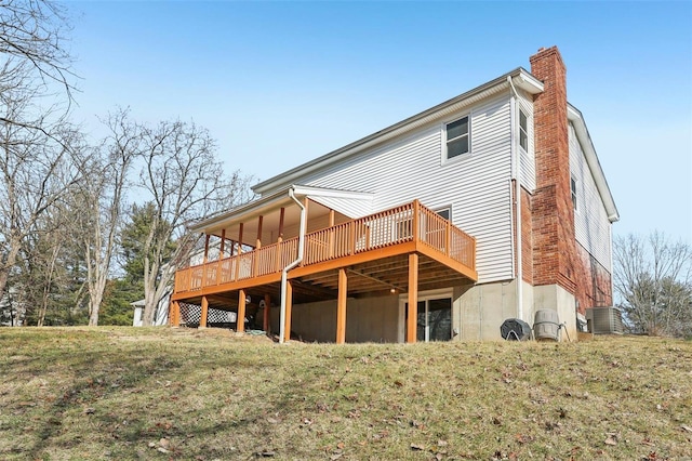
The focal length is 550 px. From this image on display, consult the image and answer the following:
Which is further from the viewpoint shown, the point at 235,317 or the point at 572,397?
the point at 235,317

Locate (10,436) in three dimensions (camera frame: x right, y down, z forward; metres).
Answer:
(-4.05, 2.48, 6.65)

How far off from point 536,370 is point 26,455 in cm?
718

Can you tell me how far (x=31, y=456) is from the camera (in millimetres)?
6145

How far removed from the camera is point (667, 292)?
35719 millimetres

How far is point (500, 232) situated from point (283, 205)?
664 centimetres

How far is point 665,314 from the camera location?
34.6 meters

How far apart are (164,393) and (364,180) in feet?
39.5

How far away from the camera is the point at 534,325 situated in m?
14.1

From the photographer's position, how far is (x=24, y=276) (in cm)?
2684

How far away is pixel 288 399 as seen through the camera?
26.4 ft

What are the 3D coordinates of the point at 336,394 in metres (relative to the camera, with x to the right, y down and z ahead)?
(-0.14, 2.43, 8.18)

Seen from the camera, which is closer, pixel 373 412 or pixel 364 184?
pixel 373 412

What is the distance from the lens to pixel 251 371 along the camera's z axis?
9.64m

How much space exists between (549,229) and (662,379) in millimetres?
7246

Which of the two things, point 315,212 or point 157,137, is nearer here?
point 315,212

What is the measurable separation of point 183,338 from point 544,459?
12.1m

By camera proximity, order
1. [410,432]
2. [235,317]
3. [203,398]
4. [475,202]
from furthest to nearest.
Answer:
[235,317]
[475,202]
[203,398]
[410,432]

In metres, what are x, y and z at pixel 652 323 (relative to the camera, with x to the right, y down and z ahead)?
(18.04, 5.44, 32.47)

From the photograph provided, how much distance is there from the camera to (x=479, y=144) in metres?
16.0

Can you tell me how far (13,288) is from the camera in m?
29.4

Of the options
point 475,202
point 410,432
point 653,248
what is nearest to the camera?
point 410,432

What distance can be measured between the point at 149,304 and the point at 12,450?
20.0 meters
